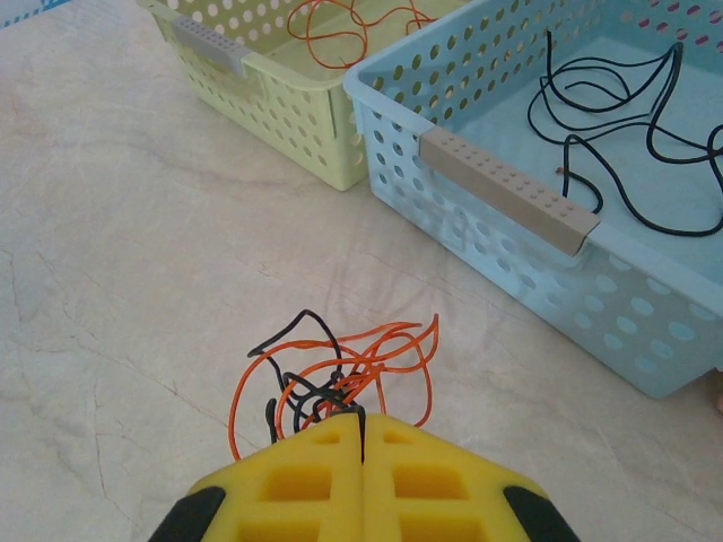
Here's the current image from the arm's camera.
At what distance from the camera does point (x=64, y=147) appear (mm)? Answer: 353 mm
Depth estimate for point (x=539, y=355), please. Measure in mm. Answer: 215 mm
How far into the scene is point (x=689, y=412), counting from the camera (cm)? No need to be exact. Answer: 19 cm
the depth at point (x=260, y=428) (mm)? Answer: 205 mm
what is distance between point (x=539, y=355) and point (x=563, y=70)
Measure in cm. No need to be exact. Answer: 25 cm
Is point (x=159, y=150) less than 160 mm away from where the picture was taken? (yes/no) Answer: no
